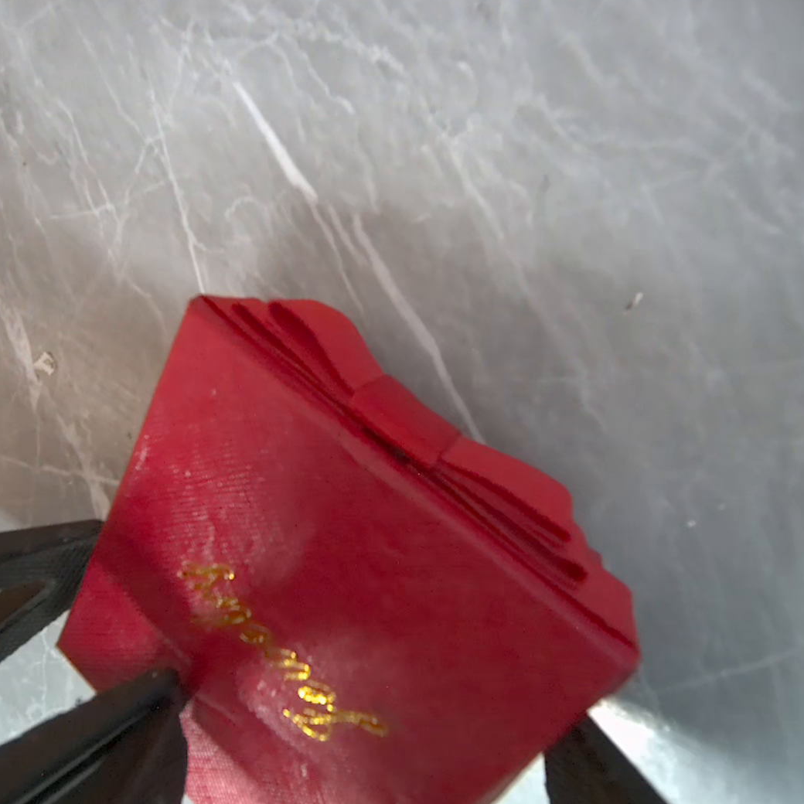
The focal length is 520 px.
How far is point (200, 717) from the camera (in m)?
0.100
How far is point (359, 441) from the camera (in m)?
0.079
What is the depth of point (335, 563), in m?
0.083
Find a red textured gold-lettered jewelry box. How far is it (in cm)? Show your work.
Position in the image: (361, 539)
Edge pixels: (149, 410), (509, 783)
Span in the image = √((509 − 149)² + (783 − 410)²) = 518 px
True span ≈ 8.1 cm
Depth = focal length × true span / span in the image = 520 × 8.1 / 518 = 8.1 cm
